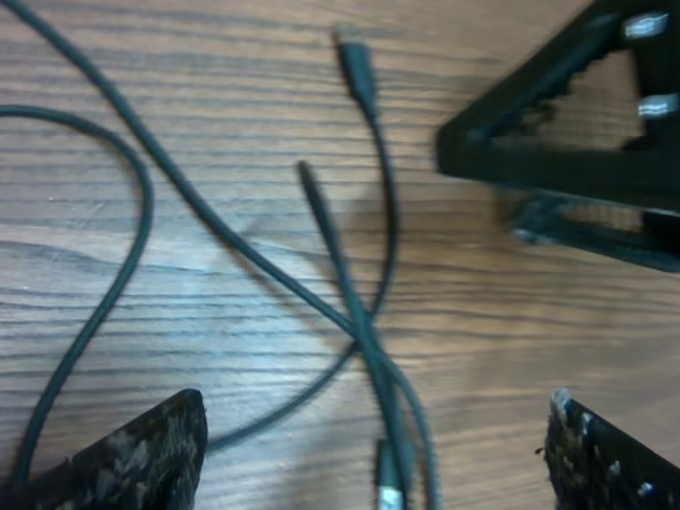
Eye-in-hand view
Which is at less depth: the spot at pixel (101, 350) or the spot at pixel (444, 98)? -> the spot at pixel (101, 350)
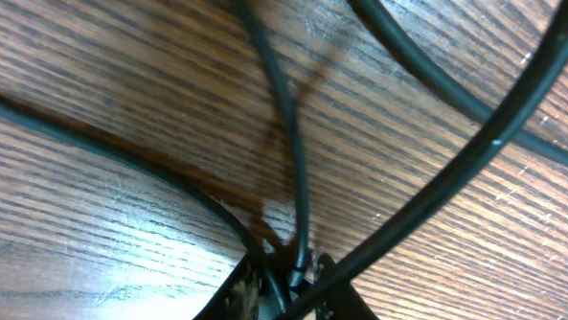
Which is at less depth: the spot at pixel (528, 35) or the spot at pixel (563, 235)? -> the spot at pixel (528, 35)
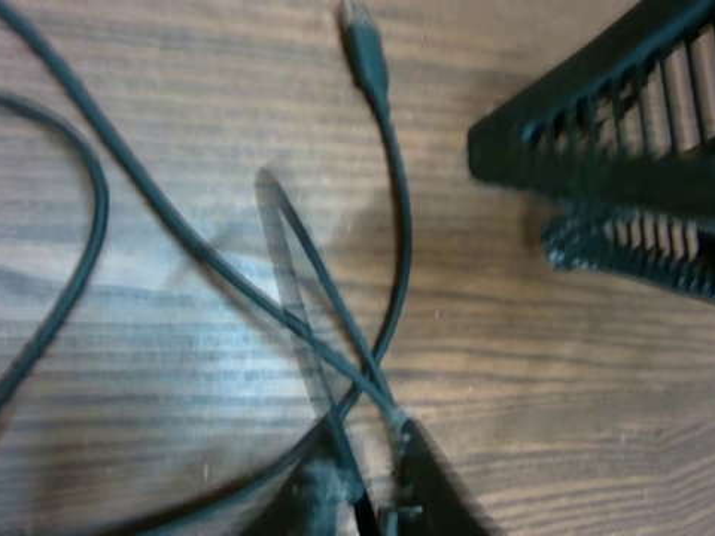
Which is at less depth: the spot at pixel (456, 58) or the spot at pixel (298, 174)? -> the spot at pixel (298, 174)
